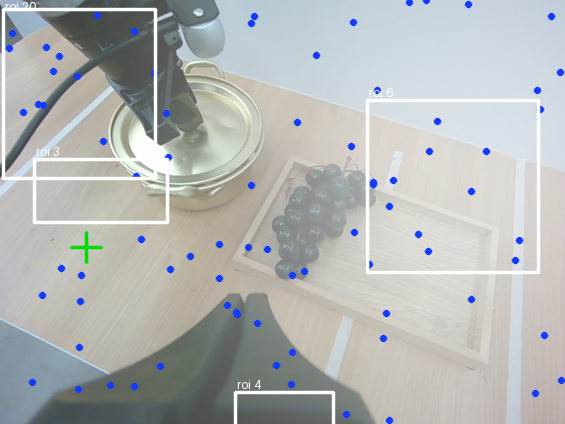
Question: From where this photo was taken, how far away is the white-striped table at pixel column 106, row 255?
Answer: 0.383m

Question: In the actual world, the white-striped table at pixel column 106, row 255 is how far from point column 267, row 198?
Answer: 0.192m

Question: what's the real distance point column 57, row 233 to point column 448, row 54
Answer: 0.511m

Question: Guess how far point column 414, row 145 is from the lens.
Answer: 0.490m

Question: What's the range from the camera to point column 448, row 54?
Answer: 0.411m

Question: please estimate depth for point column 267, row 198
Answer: 0.402m

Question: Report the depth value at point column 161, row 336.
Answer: 0.338m

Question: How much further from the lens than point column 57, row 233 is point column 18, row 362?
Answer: 0.588m

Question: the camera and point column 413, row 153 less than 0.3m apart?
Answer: No

